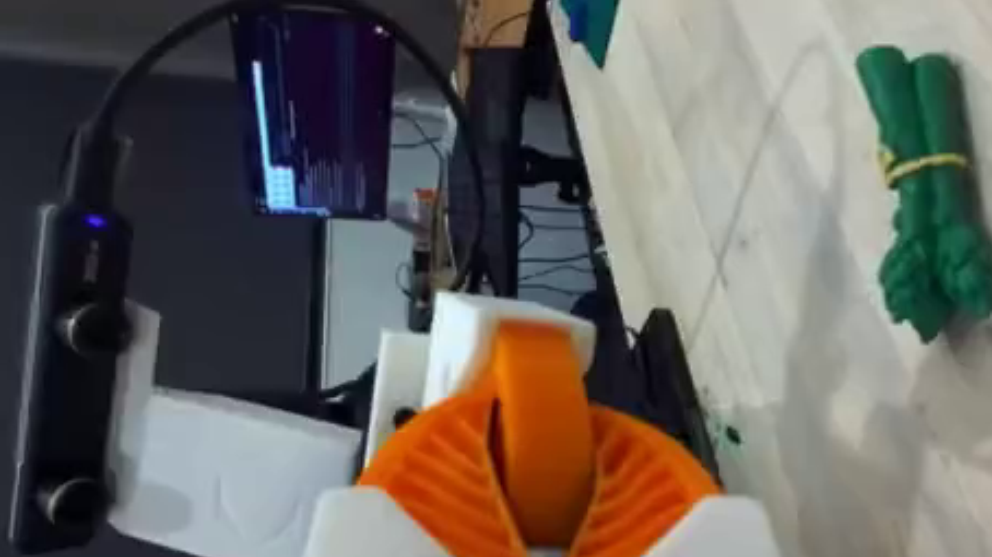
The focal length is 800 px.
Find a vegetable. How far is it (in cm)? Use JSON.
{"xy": [918, 193], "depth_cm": 26.3}
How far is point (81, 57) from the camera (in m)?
1.876
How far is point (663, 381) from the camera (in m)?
0.486
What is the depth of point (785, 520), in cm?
36.8
